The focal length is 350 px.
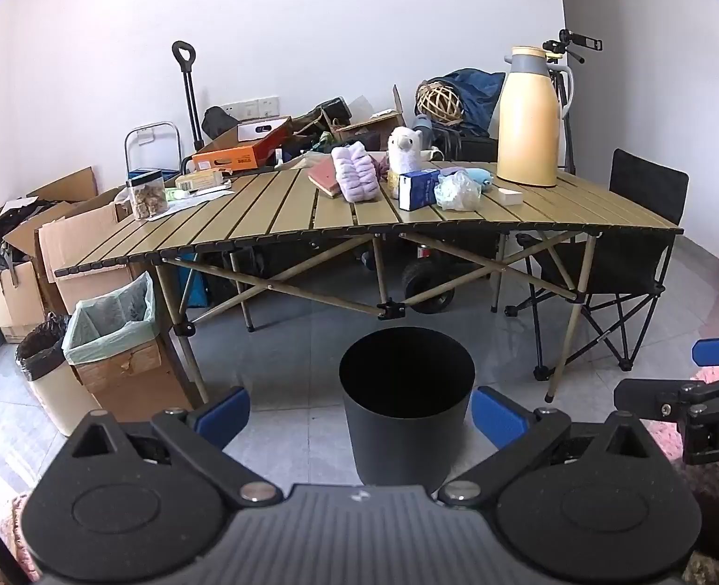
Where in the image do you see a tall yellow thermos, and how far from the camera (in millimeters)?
(528, 118), 601 millimeters

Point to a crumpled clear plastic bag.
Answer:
(455, 191)

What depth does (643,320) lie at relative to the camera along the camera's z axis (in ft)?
3.32

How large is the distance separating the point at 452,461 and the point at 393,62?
147.3 cm

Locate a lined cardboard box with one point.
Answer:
[114,328]

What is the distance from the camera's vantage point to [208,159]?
953mm

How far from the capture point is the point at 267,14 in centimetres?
110.0

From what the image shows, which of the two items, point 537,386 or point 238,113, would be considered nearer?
point 537,386

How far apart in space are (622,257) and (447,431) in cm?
79.1

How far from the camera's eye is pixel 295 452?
71.1cm

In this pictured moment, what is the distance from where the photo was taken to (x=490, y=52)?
4.072 feet

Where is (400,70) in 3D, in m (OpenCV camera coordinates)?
(0.173, -0.961, 1.283)

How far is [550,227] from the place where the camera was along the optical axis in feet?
1.51

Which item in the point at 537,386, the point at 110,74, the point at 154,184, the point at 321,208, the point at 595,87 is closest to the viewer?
the point at 321,208

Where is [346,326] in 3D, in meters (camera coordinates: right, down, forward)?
(-0.042, 0.110, 1.124)

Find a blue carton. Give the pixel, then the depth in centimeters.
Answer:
(416, 191), 49.7 centimeters

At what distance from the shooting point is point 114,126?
47.91 inches

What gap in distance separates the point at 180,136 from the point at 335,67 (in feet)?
2.44

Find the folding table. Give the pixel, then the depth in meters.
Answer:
(252, 220), 0.520 meters

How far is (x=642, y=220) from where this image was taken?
49.2 centimetres

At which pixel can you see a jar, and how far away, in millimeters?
(147, 195), 627 millimeters

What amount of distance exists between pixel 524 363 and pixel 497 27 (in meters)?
1.47
